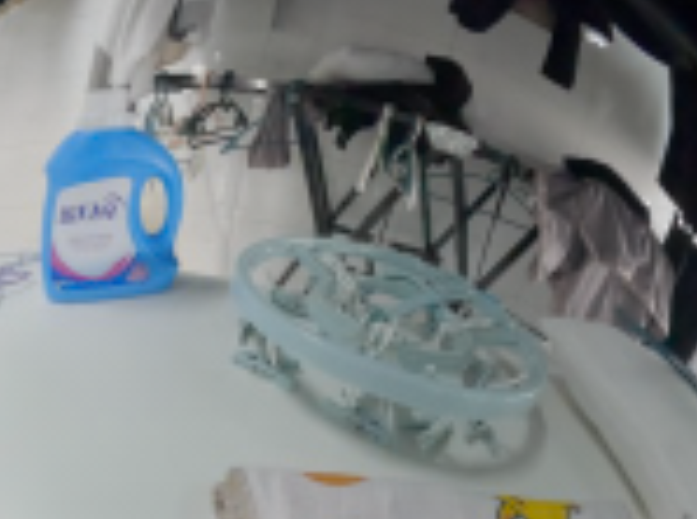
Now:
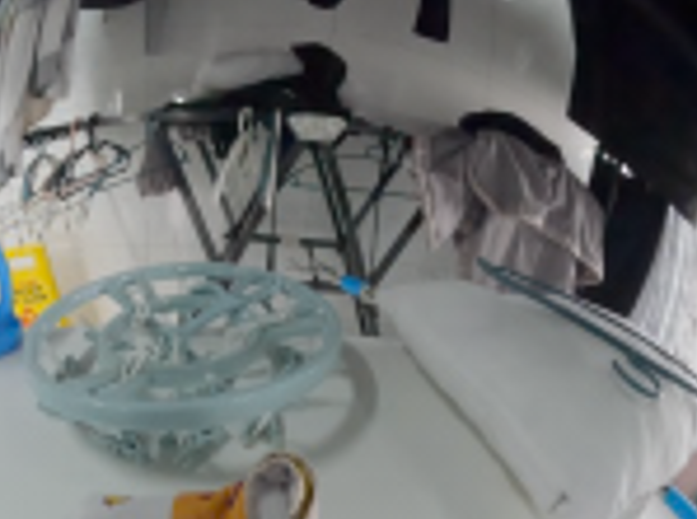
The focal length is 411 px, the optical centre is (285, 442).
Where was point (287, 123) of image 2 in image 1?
[425, 130]
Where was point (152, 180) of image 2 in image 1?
[267, 152]
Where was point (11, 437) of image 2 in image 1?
[206, 387]
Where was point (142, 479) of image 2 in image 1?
[388, 460]
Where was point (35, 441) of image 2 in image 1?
[243, 398]
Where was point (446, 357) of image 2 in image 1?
[611, 393]
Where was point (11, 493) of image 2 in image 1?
[232, 456]
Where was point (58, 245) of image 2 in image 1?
hidden
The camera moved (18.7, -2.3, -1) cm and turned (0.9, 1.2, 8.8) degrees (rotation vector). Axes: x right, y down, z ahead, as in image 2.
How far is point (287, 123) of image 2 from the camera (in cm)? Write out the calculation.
In image 1: (425, 130)
Lens distortion: too large to triangulate
Depth: about 70.2 cm
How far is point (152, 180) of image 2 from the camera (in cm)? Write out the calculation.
In image 1: (267, 152)
Lens distortion: too large to triangulate
Depth: about 94.6 cm
